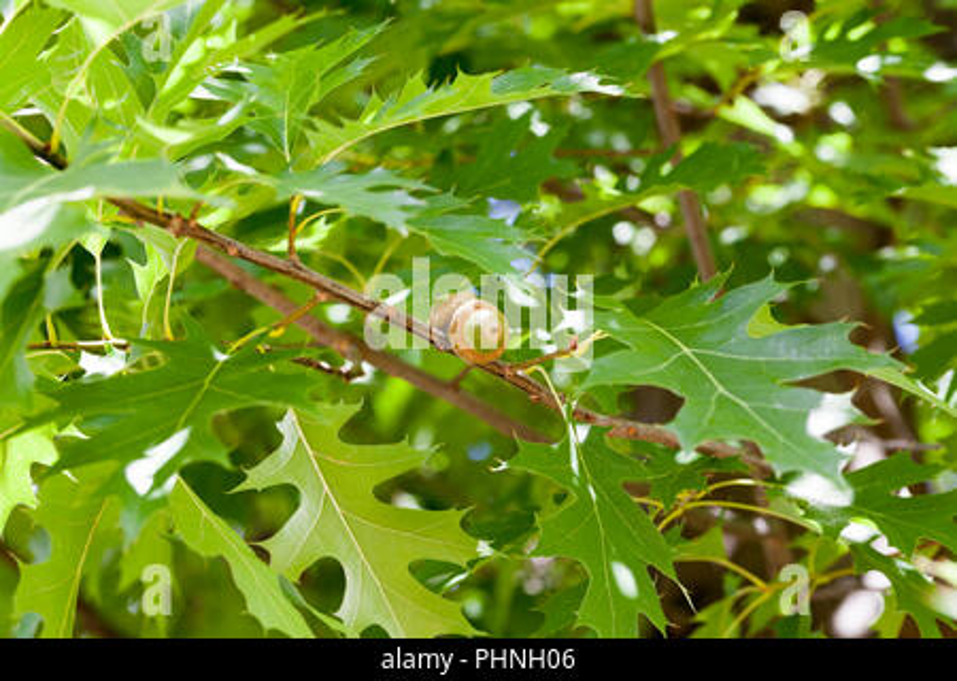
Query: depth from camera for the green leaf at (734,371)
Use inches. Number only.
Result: 18.1
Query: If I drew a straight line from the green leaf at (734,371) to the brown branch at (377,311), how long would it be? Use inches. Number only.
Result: 4.0
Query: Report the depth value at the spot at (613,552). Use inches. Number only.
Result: 19.3
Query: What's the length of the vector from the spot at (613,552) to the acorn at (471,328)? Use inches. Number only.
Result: 3.0
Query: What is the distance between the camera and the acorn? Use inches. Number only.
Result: 19.4
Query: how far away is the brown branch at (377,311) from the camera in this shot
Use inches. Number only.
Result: 19.2
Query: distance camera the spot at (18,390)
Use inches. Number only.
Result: 16.5
